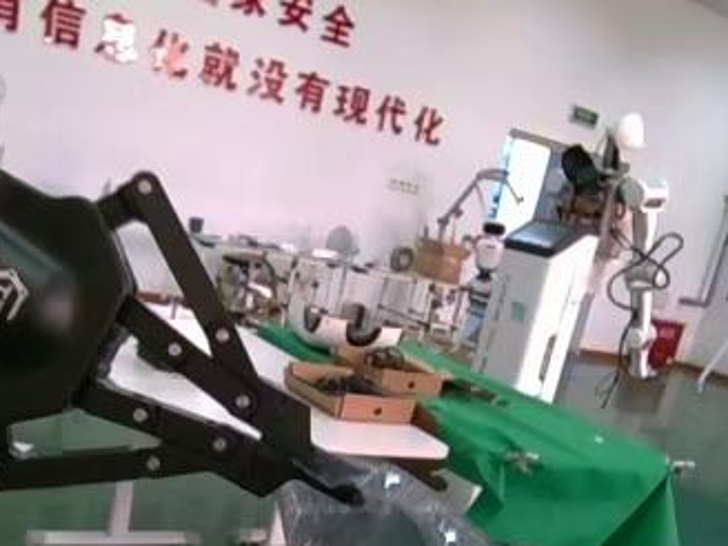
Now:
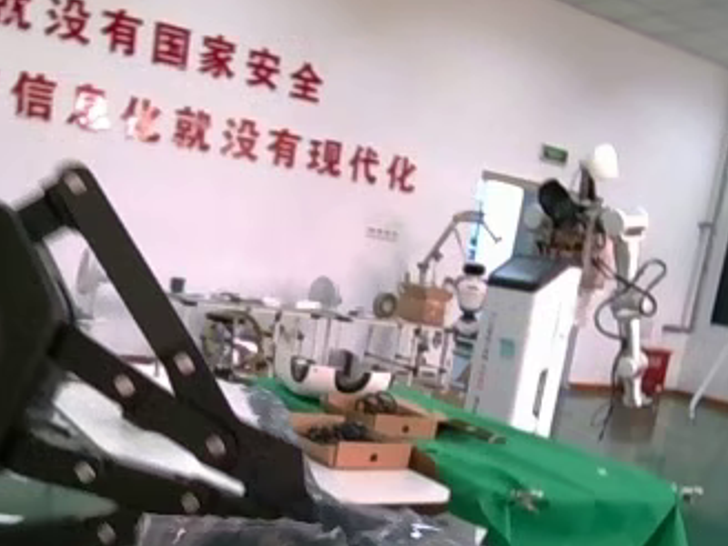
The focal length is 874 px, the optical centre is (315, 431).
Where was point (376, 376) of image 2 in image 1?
[386, 331]
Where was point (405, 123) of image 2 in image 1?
[435, 74]
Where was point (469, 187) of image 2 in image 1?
[496, 144]
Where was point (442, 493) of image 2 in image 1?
[441, 450]
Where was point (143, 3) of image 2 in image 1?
out of view
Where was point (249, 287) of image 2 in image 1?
[267, 231]
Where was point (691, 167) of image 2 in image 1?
[722, 138]
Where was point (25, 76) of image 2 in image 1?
[54, 1]
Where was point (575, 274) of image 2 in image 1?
[592, 242]
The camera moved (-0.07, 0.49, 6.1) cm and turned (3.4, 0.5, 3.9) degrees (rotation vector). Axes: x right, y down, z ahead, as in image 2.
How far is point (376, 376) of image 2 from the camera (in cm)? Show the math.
Same point in image 1: (386, 331)
Lens distortion: small
Corrected for the turn = (386, 331) rotated by (-3.4, -0.5, -3.9) degrees = (373, 379)
Parallax in x = 373 − 376 = -3 px, too small to triangulate
Estimated depth ≈ 232.0 cm
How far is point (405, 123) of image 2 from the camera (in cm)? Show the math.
Same point in image 1: (435, 74)
Lens distortion: small
Corrected for the turn = (435, 74) rotated by (-3.4, -0.5, -3.9) degrees = (402, 127)
Parallax in y = 127 − 123 = 4 px, too small to triangulate
Estimated depth ≈ 688.1 cm
